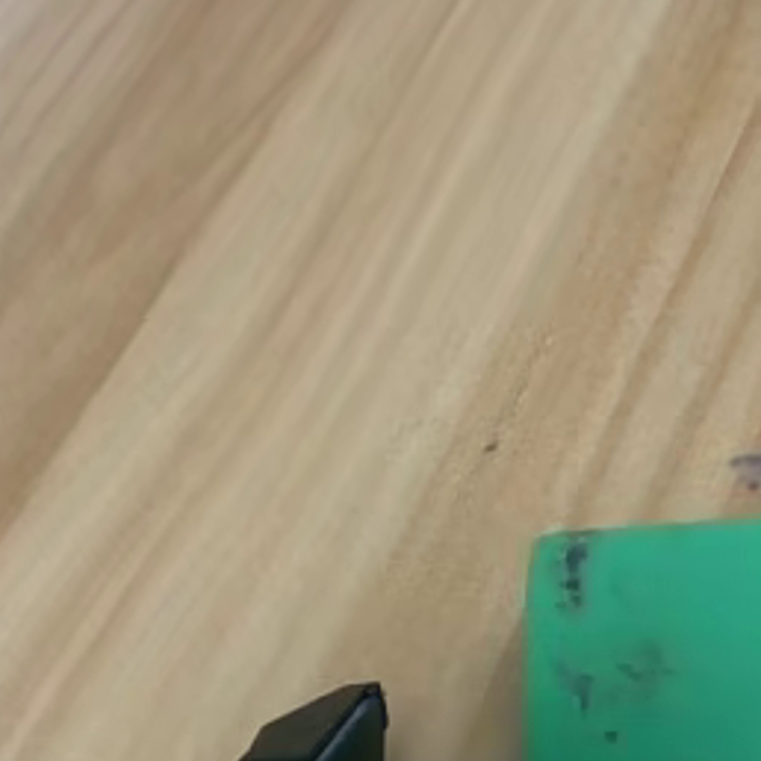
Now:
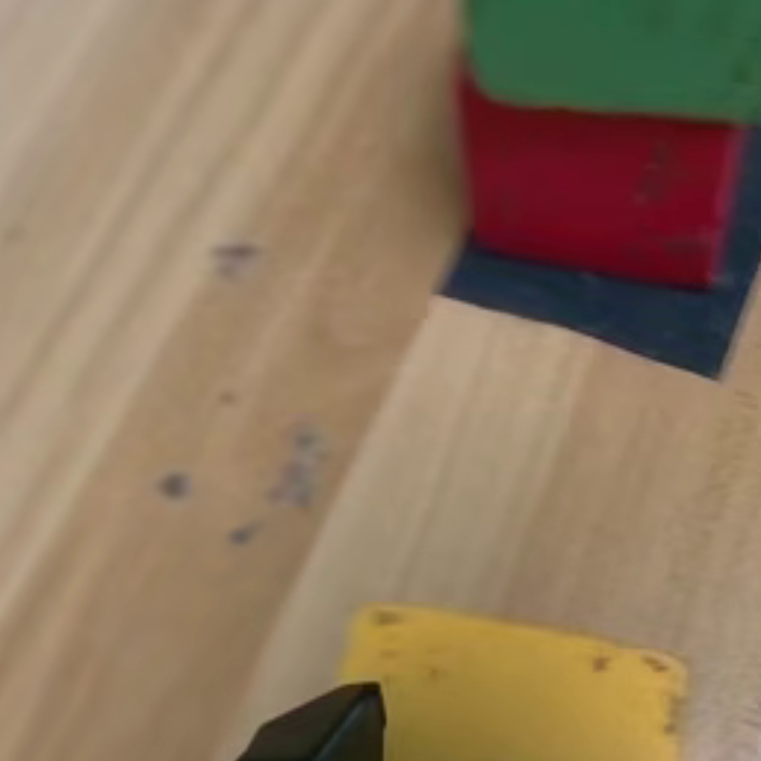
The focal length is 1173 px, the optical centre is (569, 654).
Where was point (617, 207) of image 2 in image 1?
out of view
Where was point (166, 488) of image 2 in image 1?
hidden
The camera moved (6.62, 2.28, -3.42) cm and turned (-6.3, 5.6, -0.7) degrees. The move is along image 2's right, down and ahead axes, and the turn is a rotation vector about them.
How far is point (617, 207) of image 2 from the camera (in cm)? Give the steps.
Same point in image 1: out of view, so can't triangulate
Depth ≈ 17.4 cm
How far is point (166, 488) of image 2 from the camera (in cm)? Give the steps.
Same point in image 1: hidden, so can't triangulate
Depth ≈ 18.0 cm
